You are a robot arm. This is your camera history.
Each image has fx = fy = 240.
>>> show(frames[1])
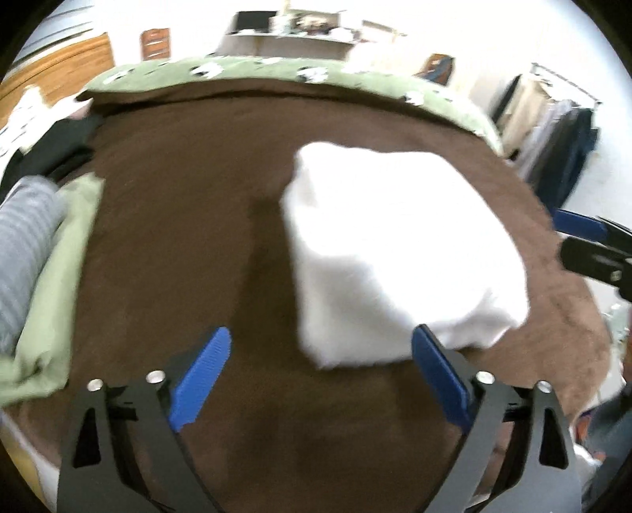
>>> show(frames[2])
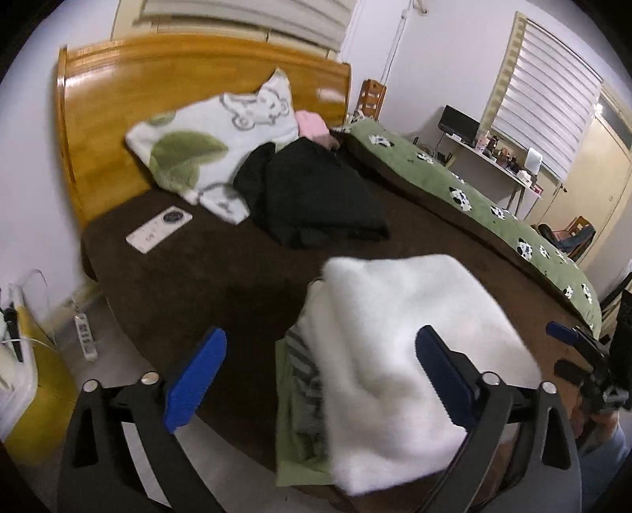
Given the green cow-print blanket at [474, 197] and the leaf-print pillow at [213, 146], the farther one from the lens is the green cow-print blanket.
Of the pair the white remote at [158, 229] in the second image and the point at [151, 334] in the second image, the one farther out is the white remote at [158, 229] in the second image.
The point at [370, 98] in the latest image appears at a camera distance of 161.7cm.
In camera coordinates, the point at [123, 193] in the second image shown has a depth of 49.4cm.
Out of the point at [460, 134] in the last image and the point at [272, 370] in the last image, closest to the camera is the point at [272, 370] in the last image.
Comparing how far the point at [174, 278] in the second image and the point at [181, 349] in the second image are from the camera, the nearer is the point at [181, 349] in the second image.
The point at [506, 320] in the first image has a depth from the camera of 17.3cm.
